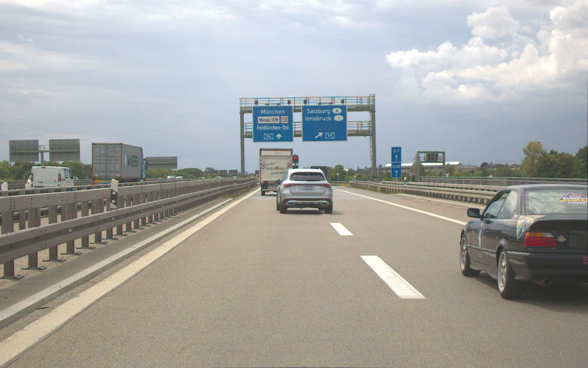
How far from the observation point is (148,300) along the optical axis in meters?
11.9

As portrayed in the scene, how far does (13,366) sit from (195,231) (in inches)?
669

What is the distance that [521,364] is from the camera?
8207mm

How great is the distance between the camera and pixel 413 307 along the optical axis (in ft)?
37.4

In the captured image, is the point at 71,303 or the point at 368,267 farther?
the point at 368,267

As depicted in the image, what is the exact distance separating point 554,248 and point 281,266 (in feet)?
20.7

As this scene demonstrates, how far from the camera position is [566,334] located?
9.65 metres

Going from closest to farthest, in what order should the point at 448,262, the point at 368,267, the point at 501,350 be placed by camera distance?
the point at 501,350
the point at 368,267
the point at 448,262

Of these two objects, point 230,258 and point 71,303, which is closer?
point 71,303

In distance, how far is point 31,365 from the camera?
316 inches

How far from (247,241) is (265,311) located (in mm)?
10598

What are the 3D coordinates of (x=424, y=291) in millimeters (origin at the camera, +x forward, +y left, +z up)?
(12942, -1627, -1364)

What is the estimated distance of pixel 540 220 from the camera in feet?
37.2

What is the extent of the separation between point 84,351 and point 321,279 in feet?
19.5

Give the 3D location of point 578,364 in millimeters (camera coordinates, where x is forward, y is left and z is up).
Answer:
(8187, -2233, -1428)

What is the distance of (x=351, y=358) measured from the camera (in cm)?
834

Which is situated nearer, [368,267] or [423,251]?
[368,267]

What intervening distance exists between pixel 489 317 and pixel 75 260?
7.51 metres

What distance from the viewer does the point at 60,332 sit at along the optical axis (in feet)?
31.3

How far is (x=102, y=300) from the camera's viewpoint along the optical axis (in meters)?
11.9

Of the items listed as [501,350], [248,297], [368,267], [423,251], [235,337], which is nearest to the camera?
[501,350]

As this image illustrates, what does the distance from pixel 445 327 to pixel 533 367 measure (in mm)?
2046

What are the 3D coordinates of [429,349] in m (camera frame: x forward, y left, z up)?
(8.83, -1.15, -1.42)
